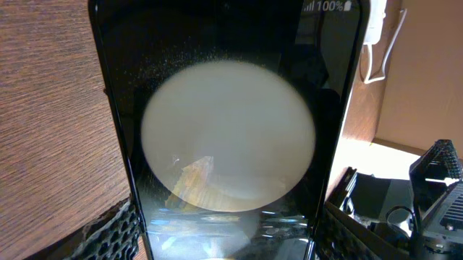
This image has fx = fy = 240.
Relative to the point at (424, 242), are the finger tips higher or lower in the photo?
The finger tips are higher in the photo.
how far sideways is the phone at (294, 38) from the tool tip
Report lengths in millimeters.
That's 20 mm right.
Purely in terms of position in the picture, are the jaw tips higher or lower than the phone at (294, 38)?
In the picture, the jaw tips appear lower than the phone at (294, 38).
